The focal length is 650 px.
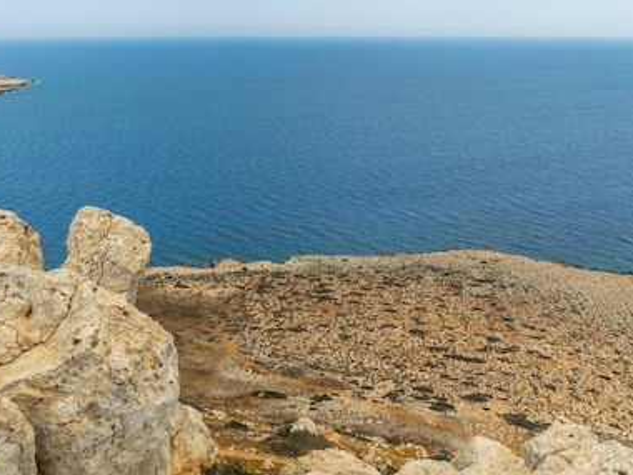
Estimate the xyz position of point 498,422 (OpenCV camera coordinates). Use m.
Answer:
(9.34, 9.52, 34.91)

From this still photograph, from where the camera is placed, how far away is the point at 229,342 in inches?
1702

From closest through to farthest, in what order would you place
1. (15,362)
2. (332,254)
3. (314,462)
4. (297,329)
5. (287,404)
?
(15,362)
(314,462)
(287,404)
(297,329)
(332,254)

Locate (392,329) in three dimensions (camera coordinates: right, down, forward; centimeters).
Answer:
(526, 644, 4670)

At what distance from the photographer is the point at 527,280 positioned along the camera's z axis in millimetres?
58886

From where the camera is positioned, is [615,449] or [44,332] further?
[615,449]

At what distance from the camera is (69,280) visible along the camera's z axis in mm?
12759

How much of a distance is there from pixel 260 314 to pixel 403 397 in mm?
15161

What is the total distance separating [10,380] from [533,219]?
248 feet

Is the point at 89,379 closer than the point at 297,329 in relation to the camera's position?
Yes

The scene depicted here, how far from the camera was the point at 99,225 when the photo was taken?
787 inches

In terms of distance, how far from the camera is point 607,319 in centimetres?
5157

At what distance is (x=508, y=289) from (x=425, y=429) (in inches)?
1044

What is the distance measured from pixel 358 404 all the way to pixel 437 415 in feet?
13.4

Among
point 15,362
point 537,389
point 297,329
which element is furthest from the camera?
point 297,329

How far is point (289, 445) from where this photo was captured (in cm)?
2454

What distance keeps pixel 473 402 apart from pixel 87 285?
1136 inches

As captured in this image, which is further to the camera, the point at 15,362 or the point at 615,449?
the point at 615,449

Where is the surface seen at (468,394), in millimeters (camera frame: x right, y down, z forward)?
(8530, 8823, 37979)

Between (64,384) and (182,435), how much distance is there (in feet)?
19.3

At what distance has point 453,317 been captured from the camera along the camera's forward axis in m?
49.5

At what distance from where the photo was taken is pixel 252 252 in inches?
2593

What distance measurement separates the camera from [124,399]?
10969 millimetres
